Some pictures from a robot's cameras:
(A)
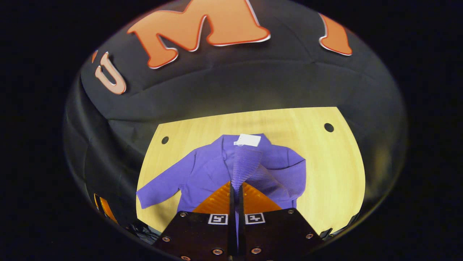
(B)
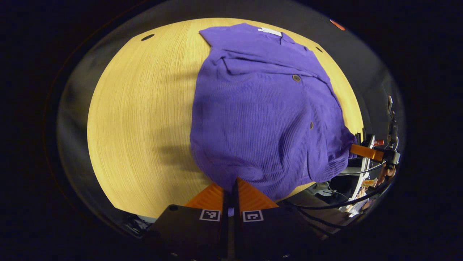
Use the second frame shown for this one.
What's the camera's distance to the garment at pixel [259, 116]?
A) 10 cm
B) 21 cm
B
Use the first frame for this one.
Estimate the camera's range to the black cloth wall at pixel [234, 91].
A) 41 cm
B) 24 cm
A
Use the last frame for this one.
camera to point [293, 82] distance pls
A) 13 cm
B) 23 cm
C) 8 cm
B
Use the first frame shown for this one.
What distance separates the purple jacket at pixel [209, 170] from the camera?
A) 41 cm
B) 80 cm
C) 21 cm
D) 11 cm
A
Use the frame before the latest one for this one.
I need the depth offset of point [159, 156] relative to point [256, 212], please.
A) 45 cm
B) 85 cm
A
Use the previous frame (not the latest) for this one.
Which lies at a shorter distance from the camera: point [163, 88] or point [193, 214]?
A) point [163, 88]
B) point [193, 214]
B
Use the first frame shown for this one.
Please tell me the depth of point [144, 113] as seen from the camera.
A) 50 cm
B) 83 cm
A
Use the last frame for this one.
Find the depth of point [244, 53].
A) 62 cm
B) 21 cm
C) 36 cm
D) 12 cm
B
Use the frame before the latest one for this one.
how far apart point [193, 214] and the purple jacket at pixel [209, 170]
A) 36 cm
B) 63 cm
A
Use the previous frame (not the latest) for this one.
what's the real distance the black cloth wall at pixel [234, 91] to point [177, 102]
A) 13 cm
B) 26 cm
B
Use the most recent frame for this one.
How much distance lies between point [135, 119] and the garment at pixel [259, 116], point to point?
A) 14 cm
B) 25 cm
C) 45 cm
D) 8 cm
B
